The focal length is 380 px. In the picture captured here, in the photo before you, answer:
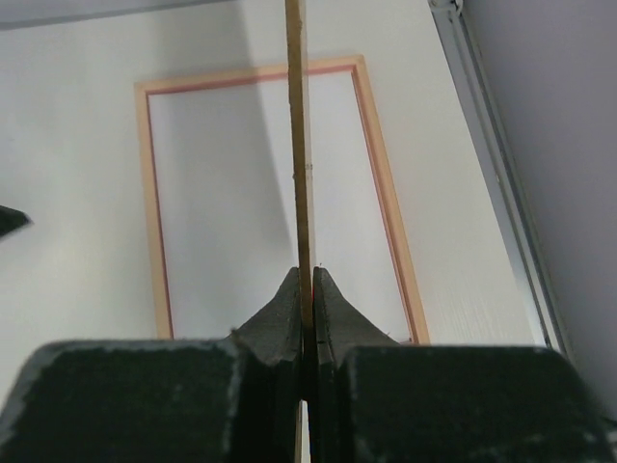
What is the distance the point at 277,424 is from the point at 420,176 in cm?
52.7

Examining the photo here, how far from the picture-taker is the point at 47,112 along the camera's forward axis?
53.9cm

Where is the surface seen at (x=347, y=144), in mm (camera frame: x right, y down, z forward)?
(60, -121, 551)

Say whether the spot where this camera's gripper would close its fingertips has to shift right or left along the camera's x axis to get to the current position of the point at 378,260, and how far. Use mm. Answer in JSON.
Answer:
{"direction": "right", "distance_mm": 99}

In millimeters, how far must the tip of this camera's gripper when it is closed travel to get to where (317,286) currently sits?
31

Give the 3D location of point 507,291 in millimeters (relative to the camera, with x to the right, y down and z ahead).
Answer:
(280, 90, 517)

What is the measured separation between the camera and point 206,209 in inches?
20.32

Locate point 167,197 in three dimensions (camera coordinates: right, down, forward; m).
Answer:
(-0.189, -0.041, 0.517)

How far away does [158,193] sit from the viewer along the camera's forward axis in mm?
517

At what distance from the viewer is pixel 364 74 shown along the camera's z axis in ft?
1.858

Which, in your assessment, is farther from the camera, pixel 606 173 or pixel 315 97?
pixel 315 97

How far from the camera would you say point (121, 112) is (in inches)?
21.44

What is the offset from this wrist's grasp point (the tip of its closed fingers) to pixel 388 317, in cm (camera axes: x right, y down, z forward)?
(11.0, 10.3, 35.0)

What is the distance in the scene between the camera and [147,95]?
544mm

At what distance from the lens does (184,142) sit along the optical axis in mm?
536

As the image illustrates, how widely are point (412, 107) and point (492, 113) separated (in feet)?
0.478

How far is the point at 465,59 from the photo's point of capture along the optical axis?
0.617 m

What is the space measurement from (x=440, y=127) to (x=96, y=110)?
19.76 inches

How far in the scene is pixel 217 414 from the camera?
0.031 meters

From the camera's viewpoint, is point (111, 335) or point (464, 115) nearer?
point (111, 335)

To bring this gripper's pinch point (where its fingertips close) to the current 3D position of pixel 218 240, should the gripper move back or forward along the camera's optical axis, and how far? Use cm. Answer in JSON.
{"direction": "forward", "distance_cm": 35.8}

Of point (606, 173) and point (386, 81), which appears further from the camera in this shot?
point (386, 81)

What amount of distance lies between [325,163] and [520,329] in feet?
1.162

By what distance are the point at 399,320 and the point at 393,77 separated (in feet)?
1.191

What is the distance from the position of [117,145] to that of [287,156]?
24.0 cm
